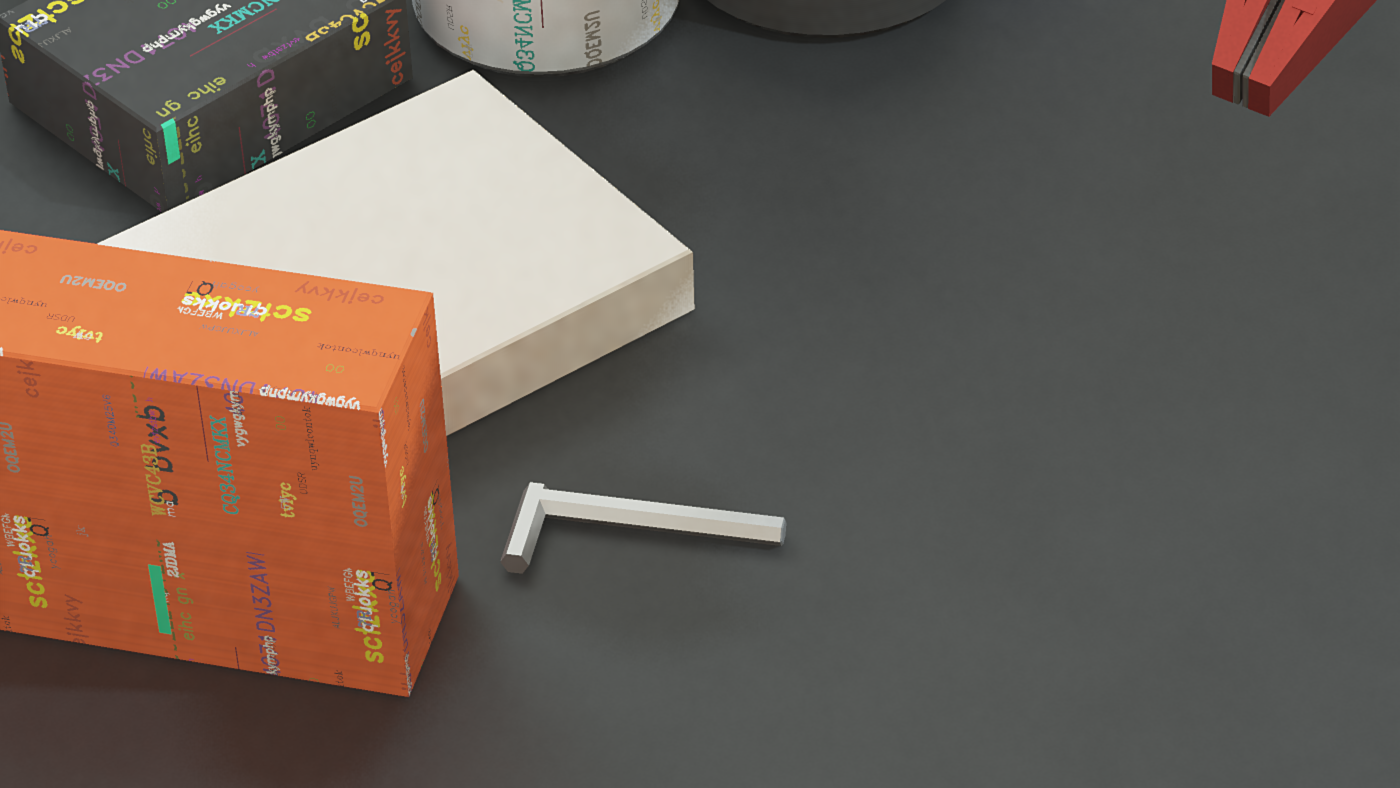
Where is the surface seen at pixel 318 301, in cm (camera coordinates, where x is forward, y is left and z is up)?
(82.1, 8.3, 2.0)

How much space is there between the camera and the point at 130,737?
84.7 centimetres

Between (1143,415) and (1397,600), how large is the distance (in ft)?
0.273

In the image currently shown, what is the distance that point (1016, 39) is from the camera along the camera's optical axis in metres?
1.033

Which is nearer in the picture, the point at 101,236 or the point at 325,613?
the point at 325,613

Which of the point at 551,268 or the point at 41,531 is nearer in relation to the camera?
the point at 41,531

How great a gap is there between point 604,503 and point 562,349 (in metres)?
0.053

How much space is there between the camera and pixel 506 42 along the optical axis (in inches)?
39.89

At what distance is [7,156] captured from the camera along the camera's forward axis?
1.004m

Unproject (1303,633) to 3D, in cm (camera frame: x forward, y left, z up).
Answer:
(86.3, -13.8, -5.5)

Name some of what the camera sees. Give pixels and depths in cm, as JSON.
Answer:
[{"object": "hex key", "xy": [628, 517], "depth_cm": 89.0}]

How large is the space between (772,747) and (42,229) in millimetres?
263

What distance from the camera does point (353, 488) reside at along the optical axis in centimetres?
81.2

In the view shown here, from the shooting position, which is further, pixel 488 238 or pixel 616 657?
pixel 488 238

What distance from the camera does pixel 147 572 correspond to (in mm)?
846

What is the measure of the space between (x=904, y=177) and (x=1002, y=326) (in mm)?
64

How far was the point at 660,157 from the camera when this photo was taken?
99.8cm

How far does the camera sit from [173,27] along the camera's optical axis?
995 mm
